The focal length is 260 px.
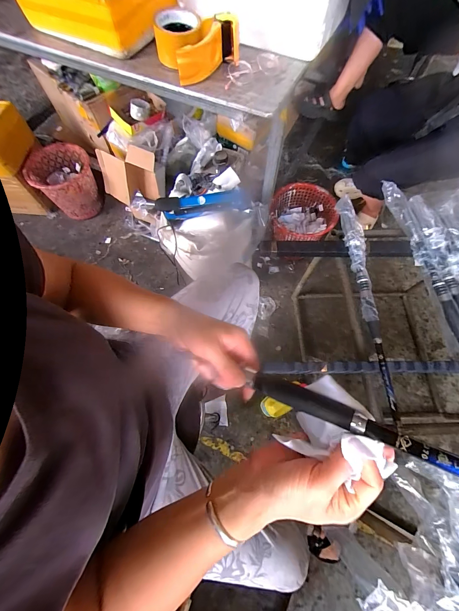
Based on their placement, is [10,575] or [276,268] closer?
[10,575]

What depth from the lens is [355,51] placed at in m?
1.148

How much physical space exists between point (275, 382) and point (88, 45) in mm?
763

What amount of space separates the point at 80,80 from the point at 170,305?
130.3cm

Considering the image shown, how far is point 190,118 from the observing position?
1.167 m

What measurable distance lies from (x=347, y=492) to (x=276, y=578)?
1.314ft

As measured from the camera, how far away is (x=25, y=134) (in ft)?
3.947

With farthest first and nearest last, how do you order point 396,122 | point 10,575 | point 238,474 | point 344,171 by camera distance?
point 344,171
point 396,122
point 238,474
point 10,575

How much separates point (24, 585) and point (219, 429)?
0.891m

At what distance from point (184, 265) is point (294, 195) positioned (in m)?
0.602

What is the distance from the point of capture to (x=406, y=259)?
1.272m

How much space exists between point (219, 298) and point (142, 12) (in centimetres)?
59.2

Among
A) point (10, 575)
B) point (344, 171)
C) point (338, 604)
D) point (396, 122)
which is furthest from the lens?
point (344, 171)

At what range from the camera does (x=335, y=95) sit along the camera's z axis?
129.1cm

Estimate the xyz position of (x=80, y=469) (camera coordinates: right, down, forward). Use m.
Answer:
(-0.127, 0.139, 0.222)

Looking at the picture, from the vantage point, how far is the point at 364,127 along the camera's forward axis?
1.198 metres

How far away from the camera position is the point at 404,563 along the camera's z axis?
1.375 ft

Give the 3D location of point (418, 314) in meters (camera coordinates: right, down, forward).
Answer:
(0.849, 0.042, 1.169)

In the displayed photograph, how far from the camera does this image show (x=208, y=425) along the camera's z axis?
0.958 meters

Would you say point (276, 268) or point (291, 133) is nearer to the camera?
point (276, 268)

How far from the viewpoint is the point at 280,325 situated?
116.2 cm

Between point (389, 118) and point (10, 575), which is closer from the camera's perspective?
point (10, 575)

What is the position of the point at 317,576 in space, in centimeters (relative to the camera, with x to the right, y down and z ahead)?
(28.0, 86.7, 83.4)
